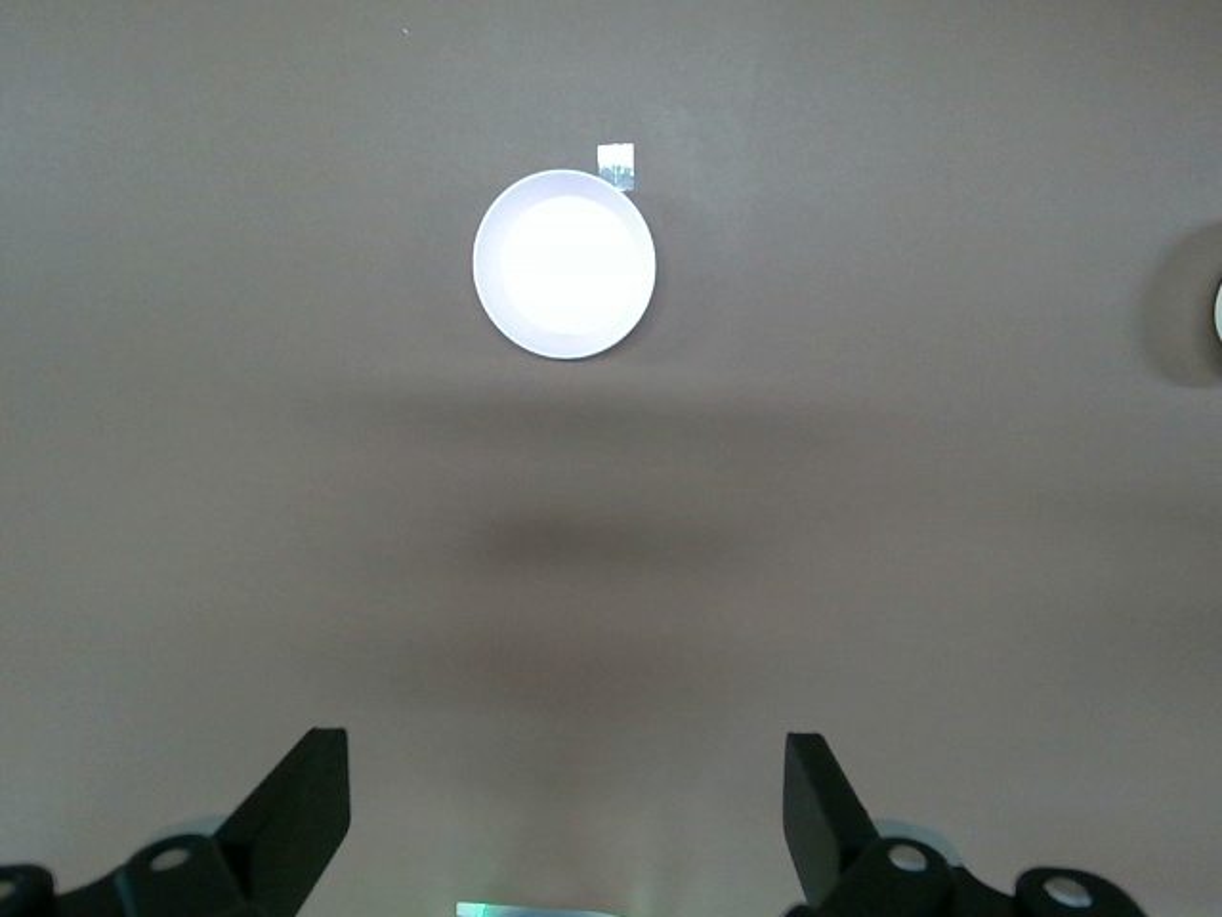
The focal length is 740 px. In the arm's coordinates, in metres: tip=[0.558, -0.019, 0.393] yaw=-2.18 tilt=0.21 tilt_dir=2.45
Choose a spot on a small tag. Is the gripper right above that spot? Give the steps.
Small tag: pixel (615, 169)
Spot straight below the gripper: (612, 390)
Gap right in the picture ≈ 0.005 m
Gap up in the picture ≈ 0.154 m
Picture right, in the arm's axes = (cos(yaw), sin(yaw)) = (cos(-2.18), sin(-2.18)) = (-0.572, -0.820)
Picture up, in the arm's axes = (-sin(yaw), cos(yaw)) = (0.820, -0.572)
Move = gap right × picture right + gap up × picture up = 0.005 × (-0.572, -0.820) + 0.154 × (0.820, -0.572) = (0.123, -0.092) m
New position = tip + move = (0.558, -0.019) + (0.123, -0.092) = (0.681, -0.111) m
Distance to move = √(0.123² + (-0.092)²) = 0.154 m
Lined up (within 0.02 m)? 0.154 ≥ 0.02, so no
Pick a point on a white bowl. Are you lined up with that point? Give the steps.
White bowl: pixel (566, 264)
Spot straight below the gripper: (612, 390)
Gap right in the picture ≈ -0.031 m
Gap up in the picture ≈ 0.091 m
Picture right, in the arm's axes = (cos(yaw), sin(yaw)) = (cos(-2.18), sin(-2.18)) = (-0.572, -0.820)
Picture up, in the arm's axes = (-sin(yaw), cos(yaw)) = (0.820, -0.572)
Move = gap right × picture right + gap up × picture up = -0.031 × (-0.572, -0.820) + 0.091 × (0.820, -0.572) = (0.092, -0.027) m
New position = tip + move = (0.558, -0.019) + (0.092, -0.027) = (0.650, -0.046) m
Distance to move = √(0.092² + (-0.027)²) = 0.096 m
Lined up (within 0.02 m)? 0.096 ≥ 0.02, so no
